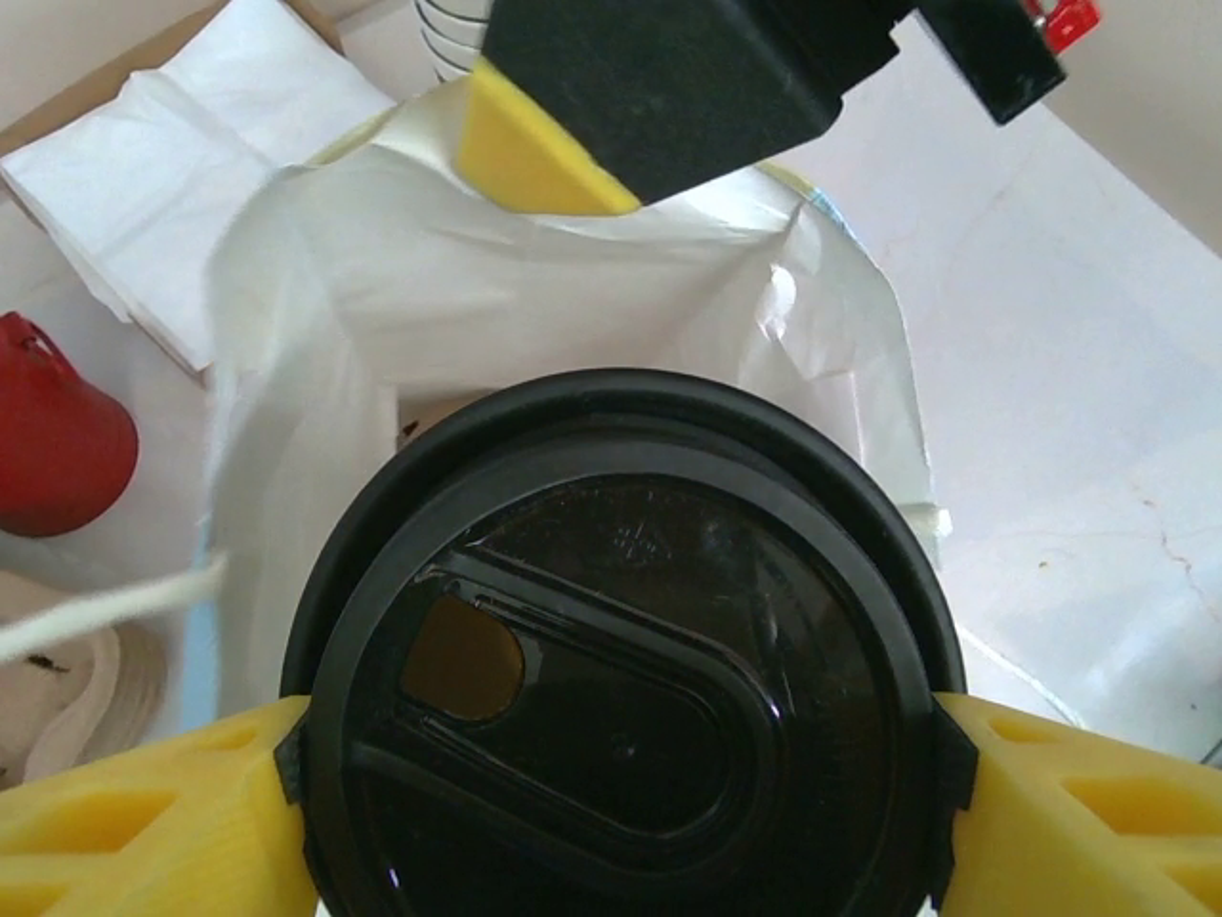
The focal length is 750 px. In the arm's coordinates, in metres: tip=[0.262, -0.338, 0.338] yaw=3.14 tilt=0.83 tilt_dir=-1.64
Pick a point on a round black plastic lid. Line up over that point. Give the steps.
Round black plastic lid: at (621, 633)
Spot straight below the gripper: (624, 737)
Gap right in the image ≈ -0.001 m
Gap up in the image ≈ 0.011 m
Image right, in the arm's axes = (cos(yaw), sin(yaw)) = (cos(3.14), sin(3.14)) = (-1.000, 0.002)
Image up, in the arm's axes = (-sin(yaw), cos(yaw)) = (-0.002, -1.000)
Move = gap right × image right + gap up × image up = -0.001 × (-1.000, 0.002) + 0.011 × (-0.002, -1.000) = (0.001, -0.011) m
Goal = tip + move = (0.262, -0.338) + (0.001, -0.011) = (0.263, -0.349) m
Distance to move = √(0.001² + (-0.011)²) = 0.011 m
Lined up to begin with (within 0.02 m)? 0.011 < 0.02, so yes
